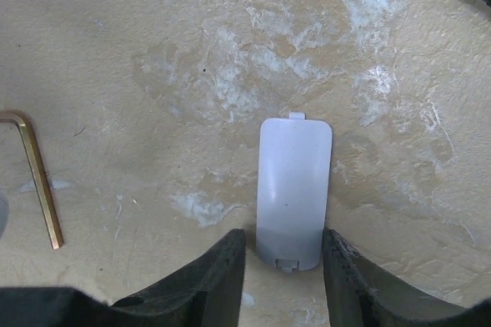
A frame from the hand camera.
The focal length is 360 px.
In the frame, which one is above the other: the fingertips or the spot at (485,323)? the fingertips
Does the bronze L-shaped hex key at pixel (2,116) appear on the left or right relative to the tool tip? left
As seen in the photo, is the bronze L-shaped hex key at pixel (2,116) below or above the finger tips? above
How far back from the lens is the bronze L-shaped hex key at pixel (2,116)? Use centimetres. 14.4
